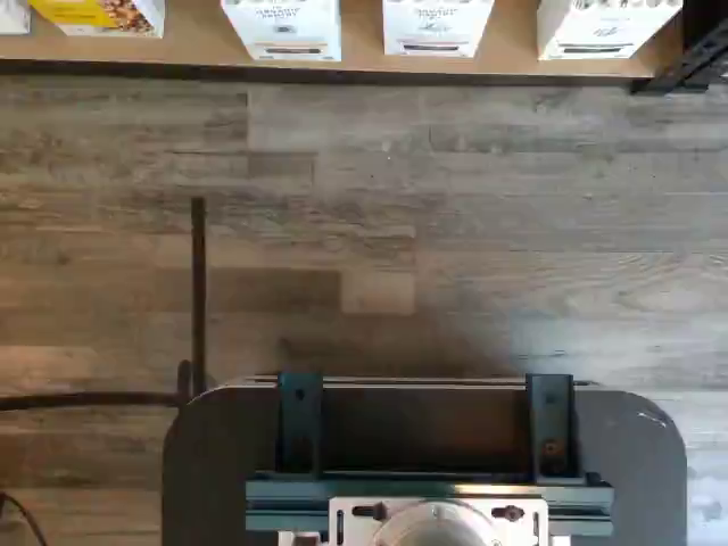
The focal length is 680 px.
What's the depth of pixel (247, 171) in this frame in centimetres? Return JSON. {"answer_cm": 100.0}
Does pixel (262, 430) appear closer to the camera than pixel (371, 262) in this picture? Return JSON. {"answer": true}
How far back from the lens is pixel (365, 125) in centimetres? Return JSON. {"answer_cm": 99.8}
Distance, pixel (247, 171) to pixel (371, 262) in centimetres? Return JSON. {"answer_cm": 22.4}
